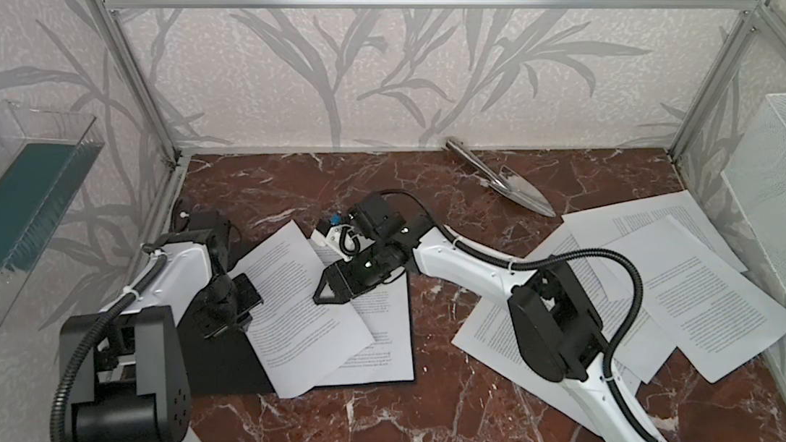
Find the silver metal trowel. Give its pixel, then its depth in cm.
(505, 181), 117.2 cm
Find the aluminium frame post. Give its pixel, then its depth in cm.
(168, 150), 123.3 cm
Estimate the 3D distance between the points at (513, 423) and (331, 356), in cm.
31.8
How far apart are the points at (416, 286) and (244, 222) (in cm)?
39.1
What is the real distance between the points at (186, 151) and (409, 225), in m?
0.721
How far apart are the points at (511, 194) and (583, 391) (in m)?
0.570
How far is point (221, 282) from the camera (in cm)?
76.8
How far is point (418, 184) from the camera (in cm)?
117.7
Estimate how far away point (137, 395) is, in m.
0.468
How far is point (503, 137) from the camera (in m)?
1.262
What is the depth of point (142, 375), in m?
0.471
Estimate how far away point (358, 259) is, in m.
0.880
